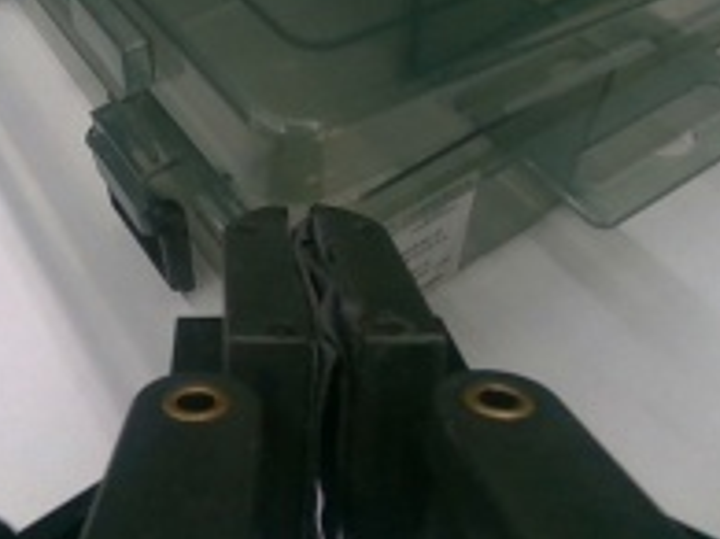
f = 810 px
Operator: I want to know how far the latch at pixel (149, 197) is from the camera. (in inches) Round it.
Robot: 5
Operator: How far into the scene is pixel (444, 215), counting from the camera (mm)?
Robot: 132
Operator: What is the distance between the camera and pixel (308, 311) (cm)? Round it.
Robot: 8
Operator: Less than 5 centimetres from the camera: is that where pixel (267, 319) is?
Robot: No
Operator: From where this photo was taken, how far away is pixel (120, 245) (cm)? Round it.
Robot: 16
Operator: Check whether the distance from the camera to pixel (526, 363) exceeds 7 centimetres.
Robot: Yes
